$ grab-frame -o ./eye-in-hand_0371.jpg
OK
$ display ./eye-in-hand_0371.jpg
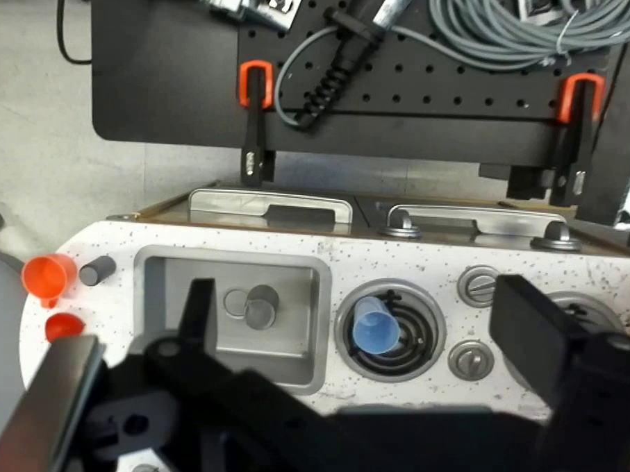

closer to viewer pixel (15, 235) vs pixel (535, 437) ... pixel (535, 437)
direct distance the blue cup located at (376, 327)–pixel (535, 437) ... 48.7 cm
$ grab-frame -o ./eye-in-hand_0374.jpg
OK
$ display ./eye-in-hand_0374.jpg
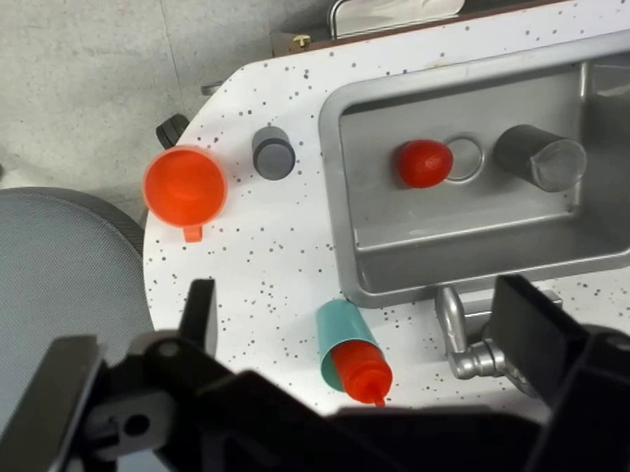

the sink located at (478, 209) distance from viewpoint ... 48.2 cm
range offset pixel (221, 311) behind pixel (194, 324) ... 30.2 cm
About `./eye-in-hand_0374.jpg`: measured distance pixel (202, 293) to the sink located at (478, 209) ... 38.8 cm
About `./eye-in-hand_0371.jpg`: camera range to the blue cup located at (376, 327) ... 57.0 cm
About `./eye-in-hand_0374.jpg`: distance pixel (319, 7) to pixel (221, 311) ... 61.1 cm
